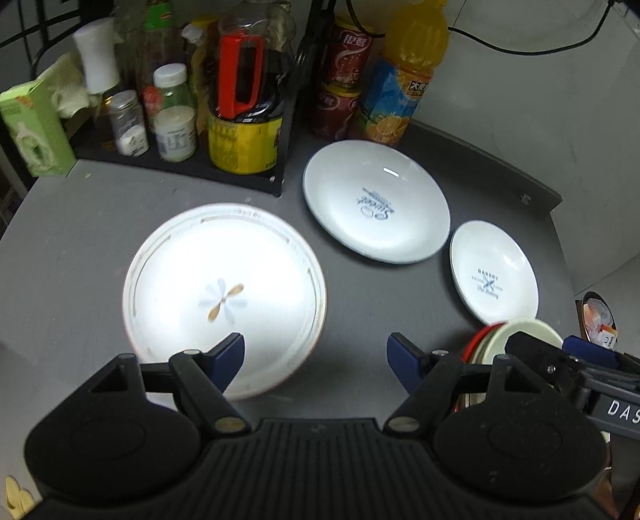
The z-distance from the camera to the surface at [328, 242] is 34.6 cm.
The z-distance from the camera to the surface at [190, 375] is 7.9 cm.
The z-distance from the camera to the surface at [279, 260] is 30.2 cm.
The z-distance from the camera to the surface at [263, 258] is 30.3 cm.
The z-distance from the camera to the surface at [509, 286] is 37.0 cm.
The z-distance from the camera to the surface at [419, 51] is 27.2 cm.
